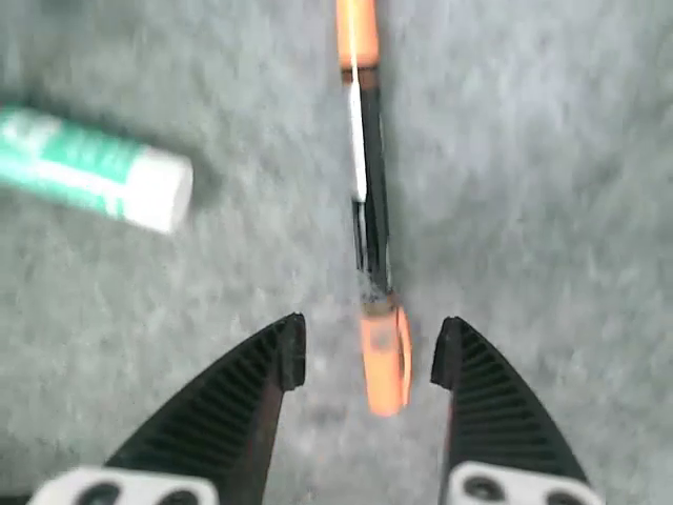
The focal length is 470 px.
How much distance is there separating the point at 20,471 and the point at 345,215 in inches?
6.80

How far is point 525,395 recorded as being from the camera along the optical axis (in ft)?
0.321

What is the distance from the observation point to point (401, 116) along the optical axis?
139 mm

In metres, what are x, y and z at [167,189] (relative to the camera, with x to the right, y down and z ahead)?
(-0.048, -0.017, 0.128)

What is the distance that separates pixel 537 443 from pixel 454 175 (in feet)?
0.276

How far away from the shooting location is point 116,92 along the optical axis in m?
0.136

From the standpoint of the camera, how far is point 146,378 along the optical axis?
0.575 ft

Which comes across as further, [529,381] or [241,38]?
[529,381]

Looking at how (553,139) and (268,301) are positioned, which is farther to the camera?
(268,301)

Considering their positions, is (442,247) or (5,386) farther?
(5,386)

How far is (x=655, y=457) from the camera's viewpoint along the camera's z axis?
191mm

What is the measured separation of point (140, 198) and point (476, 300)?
111 mm

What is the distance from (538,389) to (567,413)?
0.017m

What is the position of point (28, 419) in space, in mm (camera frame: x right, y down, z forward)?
(-123, 64, 183)

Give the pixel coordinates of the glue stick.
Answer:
[101, 179]

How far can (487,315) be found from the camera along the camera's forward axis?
0.542ft

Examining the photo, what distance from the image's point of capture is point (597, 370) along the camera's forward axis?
6.86 inches

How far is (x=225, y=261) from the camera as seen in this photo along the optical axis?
0.515ft

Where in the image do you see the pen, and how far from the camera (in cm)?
[369,209], 14.2 cm
